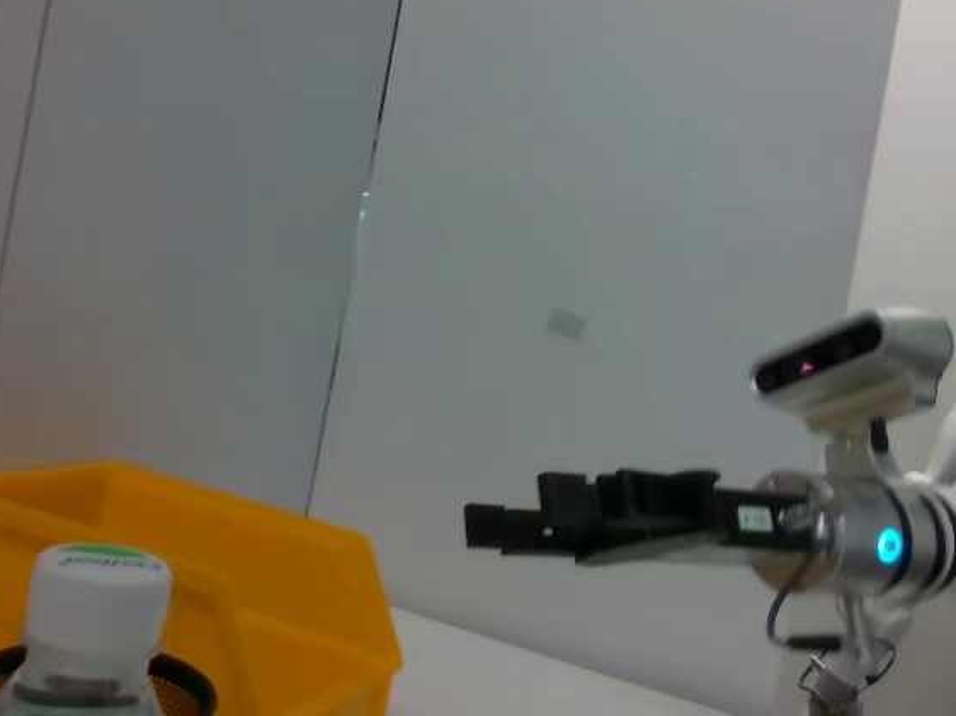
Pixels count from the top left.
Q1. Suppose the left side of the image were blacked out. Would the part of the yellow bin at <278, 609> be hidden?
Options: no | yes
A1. yes

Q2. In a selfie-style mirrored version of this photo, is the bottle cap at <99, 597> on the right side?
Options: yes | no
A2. yes

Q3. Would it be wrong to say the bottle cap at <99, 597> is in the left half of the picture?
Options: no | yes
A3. no

